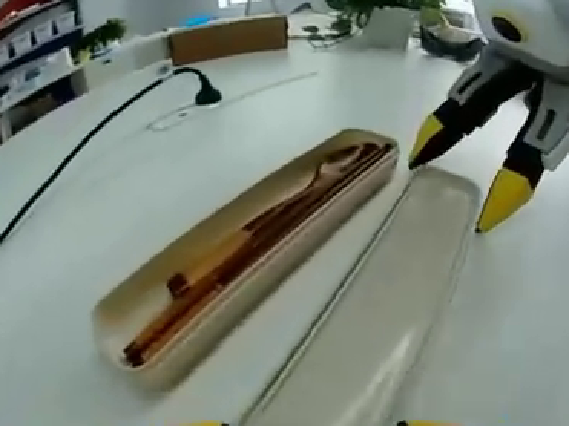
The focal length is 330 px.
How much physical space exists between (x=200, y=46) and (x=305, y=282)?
77.7cm

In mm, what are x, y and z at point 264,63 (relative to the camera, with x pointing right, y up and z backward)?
(-48, 315, -629)

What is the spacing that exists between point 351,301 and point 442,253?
67mm

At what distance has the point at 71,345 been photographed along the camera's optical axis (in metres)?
0.147

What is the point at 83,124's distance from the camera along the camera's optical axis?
478 millimetres

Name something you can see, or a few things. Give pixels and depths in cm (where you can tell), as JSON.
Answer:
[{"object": "black power cable", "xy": [68, 160]}, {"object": "white table", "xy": [566, 350], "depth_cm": 11.4}]

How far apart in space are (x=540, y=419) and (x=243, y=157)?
0.286 meters

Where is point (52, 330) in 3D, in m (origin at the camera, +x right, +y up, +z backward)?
(-0.149, -0.063, -0.156)

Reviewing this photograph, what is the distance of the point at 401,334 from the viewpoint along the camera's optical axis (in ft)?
0.448

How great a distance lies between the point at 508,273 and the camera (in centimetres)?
16.1

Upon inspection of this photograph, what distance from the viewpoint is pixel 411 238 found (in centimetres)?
18.8

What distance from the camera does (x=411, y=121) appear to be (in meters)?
0.342

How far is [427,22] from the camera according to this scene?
0.764 metres

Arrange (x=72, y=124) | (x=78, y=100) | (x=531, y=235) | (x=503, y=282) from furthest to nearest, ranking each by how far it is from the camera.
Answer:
(x=78, y=100) → (x=72, y=124) → (x=531, y=235) → (x=503, y=282)

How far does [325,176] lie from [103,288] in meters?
0.164

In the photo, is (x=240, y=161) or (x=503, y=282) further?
(x=240, y=161)

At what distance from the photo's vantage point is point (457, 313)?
0.470ft

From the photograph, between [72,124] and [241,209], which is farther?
[72,124]
